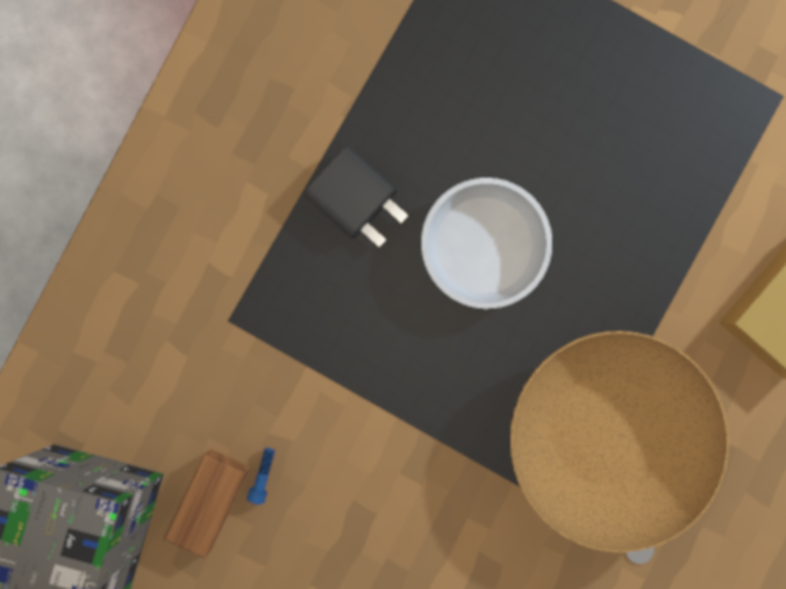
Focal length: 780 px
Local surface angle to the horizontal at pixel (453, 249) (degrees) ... 0
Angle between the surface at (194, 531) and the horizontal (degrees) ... 0
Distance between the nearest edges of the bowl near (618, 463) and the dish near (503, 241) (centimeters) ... 4
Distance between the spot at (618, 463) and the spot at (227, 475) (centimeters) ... 26
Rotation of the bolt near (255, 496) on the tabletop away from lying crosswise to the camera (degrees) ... 75
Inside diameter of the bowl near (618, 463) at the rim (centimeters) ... 13
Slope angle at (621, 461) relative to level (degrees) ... 0
